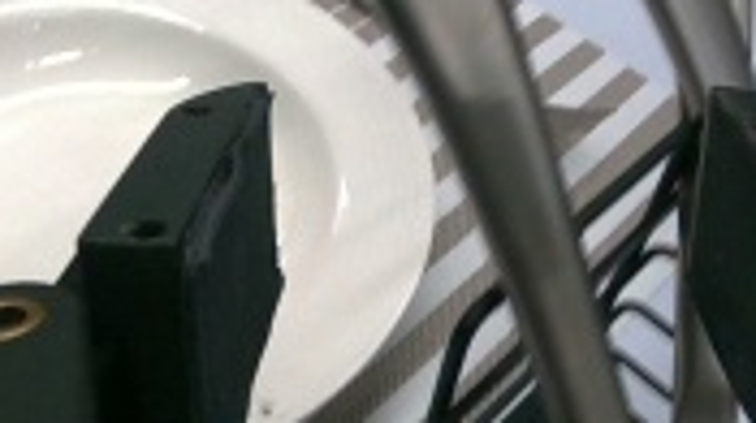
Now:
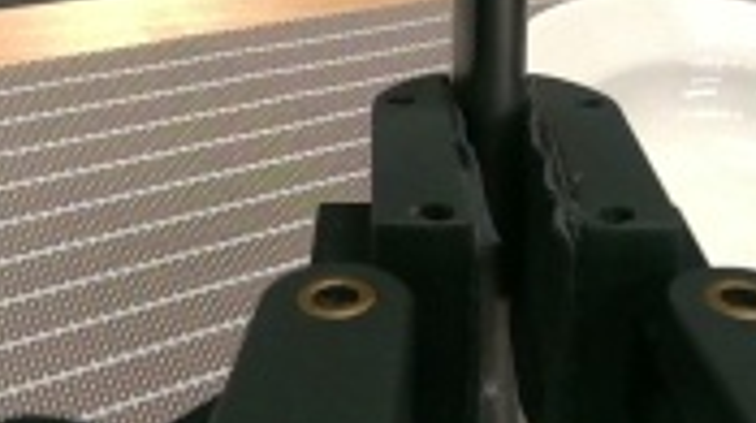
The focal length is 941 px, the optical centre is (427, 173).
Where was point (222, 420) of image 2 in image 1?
on the gripper
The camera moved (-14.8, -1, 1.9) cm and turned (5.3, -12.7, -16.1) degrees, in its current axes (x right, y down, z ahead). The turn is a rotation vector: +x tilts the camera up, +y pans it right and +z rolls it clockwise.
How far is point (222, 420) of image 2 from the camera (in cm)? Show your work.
Same point in image 1: it moves with the camera, so can't triangulate
Depth by eye ≈ 6.2 cm
